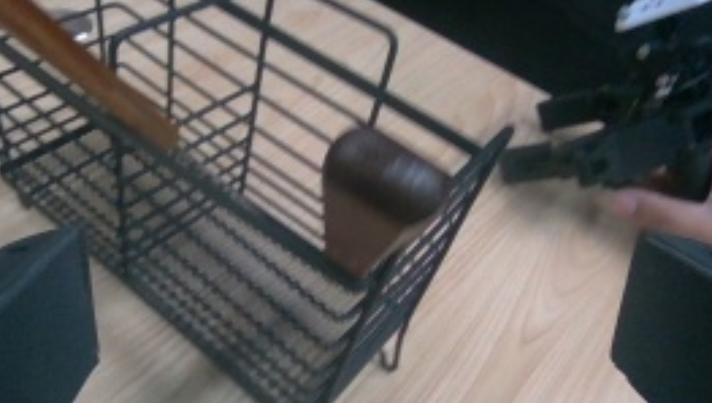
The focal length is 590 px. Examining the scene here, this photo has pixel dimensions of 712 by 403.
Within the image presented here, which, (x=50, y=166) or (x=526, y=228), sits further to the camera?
(x=526, y=228)

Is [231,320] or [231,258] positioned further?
[231,258]

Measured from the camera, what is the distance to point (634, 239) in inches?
15.62

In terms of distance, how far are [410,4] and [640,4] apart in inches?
44.66

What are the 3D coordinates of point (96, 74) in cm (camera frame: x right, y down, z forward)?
(-7.0, -3.4, 15.3)

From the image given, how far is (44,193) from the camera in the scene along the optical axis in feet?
0.970

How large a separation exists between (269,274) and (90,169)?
12.0 centimetres

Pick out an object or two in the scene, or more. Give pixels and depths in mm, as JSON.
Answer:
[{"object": "longer handle", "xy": [12, 4], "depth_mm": 122}]

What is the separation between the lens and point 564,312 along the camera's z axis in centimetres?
33.8

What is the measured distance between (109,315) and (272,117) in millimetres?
185

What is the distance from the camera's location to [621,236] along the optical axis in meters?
0.395

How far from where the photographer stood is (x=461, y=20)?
53.83 inches

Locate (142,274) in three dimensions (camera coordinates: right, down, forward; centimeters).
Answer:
(-10.6, 3.6, 28.0)

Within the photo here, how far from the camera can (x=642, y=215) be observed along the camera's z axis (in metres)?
0.368

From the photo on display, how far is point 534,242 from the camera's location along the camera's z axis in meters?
0.373

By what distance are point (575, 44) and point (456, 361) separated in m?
1.085

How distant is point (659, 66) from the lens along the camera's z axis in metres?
0.336

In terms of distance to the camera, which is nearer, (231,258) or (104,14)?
(231,258)
